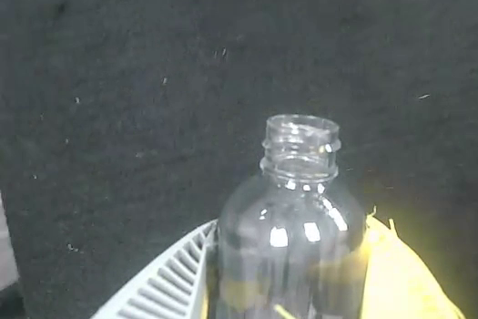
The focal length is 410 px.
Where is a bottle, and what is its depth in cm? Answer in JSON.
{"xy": [292, 226], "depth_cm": 10.4}
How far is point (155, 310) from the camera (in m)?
0.091
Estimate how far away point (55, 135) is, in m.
0.206
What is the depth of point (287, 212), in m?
0.106
